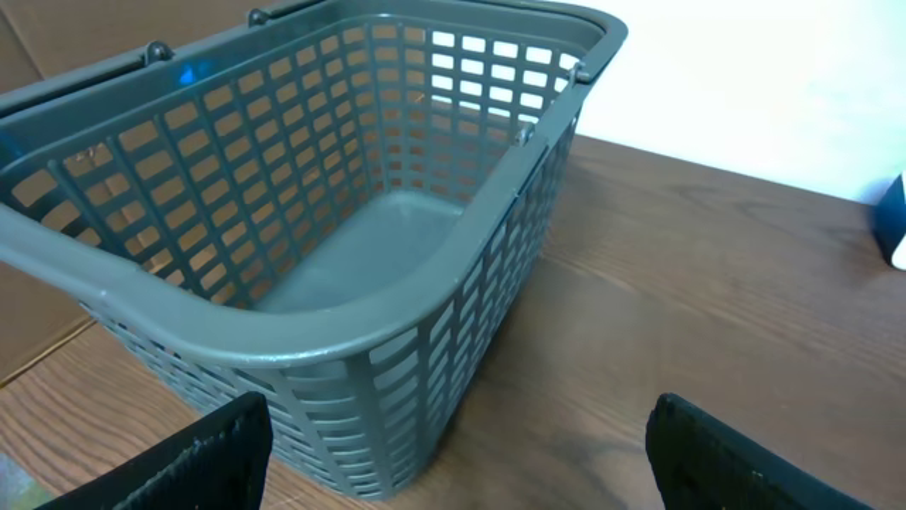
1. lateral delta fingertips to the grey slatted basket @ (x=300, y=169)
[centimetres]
Around 16.4 centimetres left.
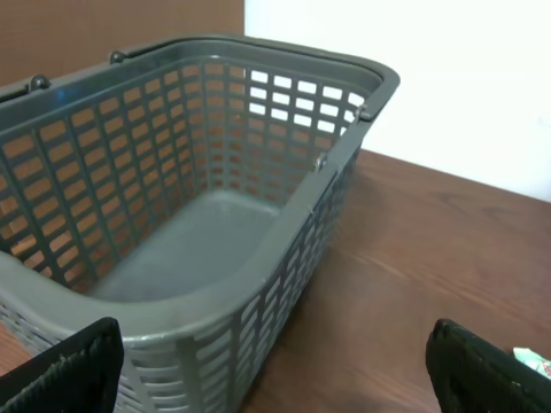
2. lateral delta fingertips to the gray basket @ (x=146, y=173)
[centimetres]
Around 17.0 centimetres left.
